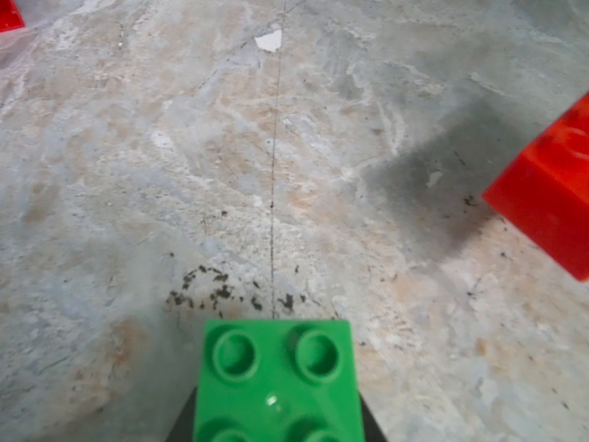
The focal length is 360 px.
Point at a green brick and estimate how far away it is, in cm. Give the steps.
Position in the image: (305, 429)
Endpoints: (195, 413), (361, 413)
Size in the image = 361 − 195 = 166 px
Actual size ≈ 3.1 cm
Depth = focal length × actual size / size in the image = 360 × 3.1 / 166 = 6.7 cm
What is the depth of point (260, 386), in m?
0.066
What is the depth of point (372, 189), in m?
0.154
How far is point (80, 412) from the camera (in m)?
0.102
